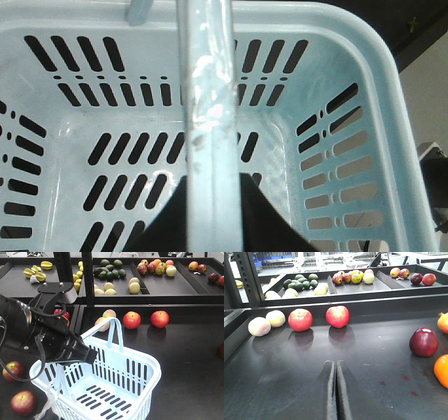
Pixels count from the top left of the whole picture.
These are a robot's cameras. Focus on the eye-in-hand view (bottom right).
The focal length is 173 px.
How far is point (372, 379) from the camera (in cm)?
46.3
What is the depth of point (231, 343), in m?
0.634
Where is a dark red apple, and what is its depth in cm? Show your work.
Location: (423, 341)
Edge pixels: (423, 327), (423, 356)
Size in pixels = 356 - 327 = 29 px
Physical size ≈ 8.5 cm
Distance = focal length · physical size / size in pixels = 173 · 8.5 / 29 = 50.7 cm
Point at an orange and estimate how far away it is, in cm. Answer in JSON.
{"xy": [442, 371], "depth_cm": 40.9}
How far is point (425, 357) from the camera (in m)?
0.525
